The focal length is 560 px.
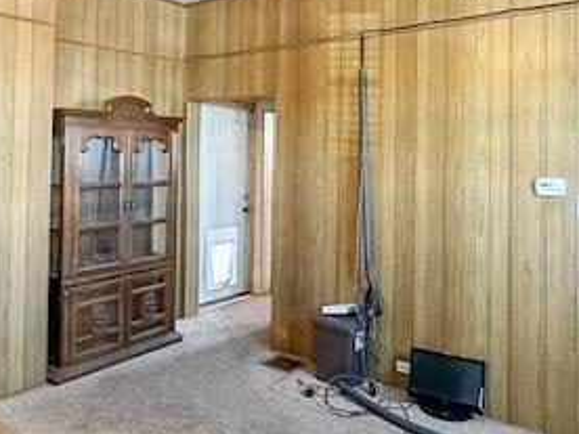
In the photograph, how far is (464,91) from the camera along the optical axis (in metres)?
3.49

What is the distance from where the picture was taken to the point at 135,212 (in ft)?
14.5

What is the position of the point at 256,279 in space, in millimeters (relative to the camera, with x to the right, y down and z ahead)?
(-364, 651, 6427)

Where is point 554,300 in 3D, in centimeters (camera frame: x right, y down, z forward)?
(149, 44, 329)

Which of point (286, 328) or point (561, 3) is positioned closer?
point (561, 3)

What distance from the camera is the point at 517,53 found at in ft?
10.7

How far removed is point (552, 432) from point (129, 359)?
285cm

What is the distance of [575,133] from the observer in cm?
312

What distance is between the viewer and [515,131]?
3319 mm

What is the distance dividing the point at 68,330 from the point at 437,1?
3359 mm

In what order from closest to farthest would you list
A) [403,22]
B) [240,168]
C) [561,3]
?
[561,3] < [403,22] < [240,168]

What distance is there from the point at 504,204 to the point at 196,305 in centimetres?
321

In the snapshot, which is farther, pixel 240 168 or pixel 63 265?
pixel 240 168

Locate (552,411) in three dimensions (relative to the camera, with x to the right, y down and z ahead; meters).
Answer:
(1.47, 1.05, 3.35)

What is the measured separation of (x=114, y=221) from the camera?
4.29m

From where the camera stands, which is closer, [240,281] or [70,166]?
[70,166]

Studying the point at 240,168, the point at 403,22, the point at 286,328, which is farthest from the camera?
the point at 240,168

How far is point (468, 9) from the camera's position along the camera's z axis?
11.2 feet

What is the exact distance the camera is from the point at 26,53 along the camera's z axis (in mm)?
3595

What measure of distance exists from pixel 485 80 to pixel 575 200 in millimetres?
866

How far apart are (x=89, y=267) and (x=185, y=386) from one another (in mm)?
1096

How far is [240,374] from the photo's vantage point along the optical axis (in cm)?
415

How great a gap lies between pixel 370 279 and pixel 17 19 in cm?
292
